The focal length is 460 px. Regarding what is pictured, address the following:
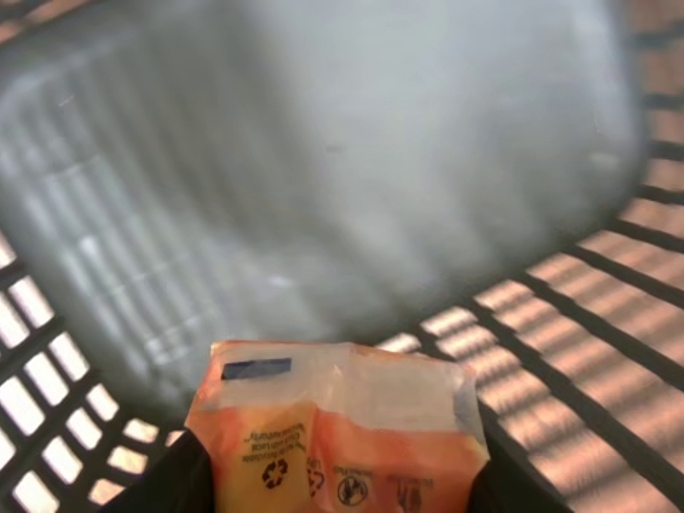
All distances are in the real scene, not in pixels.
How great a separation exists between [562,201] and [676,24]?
0.104 m

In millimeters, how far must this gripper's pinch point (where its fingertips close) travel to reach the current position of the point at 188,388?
218

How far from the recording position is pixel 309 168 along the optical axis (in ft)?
0.882

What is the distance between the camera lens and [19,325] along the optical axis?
222 mm

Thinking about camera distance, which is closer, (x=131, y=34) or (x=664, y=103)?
(x=131, y=34)

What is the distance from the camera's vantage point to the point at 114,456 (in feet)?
0.781

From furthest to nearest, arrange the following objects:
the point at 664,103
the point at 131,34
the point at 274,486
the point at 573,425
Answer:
1. the point at 664,103
2. the point at 131,34
3. the point at 573,425
4. the point at 274,486

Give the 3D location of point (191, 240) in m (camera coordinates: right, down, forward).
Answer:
(-0.088, -0.010, 0.269)

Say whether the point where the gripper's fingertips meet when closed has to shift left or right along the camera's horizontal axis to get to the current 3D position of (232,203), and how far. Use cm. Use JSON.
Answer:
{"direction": "left", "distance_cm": 5.9}

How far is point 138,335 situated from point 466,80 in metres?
0.245

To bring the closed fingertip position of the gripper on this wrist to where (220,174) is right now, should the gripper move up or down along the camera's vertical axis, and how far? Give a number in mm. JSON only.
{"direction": "up", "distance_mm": 81}

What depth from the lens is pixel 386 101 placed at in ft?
0.871

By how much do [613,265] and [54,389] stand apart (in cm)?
30.2

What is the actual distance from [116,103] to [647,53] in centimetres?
29.0

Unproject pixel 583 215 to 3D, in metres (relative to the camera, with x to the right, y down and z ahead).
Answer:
(0.151, -0.025, 0.294)

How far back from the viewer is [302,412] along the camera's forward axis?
0.074 metres

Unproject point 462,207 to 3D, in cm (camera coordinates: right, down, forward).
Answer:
(7.3, -3.0, 28.5)

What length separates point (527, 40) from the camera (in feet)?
0.876

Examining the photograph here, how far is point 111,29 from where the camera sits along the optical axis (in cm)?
23.1

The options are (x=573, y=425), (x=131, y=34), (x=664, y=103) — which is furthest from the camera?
(x=664, y=103)

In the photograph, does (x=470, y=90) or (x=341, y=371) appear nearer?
(x=341, y=371)

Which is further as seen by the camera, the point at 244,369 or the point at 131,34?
the point at 131,34

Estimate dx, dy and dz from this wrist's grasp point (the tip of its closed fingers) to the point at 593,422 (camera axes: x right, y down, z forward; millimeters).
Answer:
(101, 30, 85)

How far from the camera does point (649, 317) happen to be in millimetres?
214

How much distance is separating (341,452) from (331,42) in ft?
0.774

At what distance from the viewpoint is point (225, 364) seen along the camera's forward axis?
8.4cm

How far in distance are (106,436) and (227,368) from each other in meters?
0.207
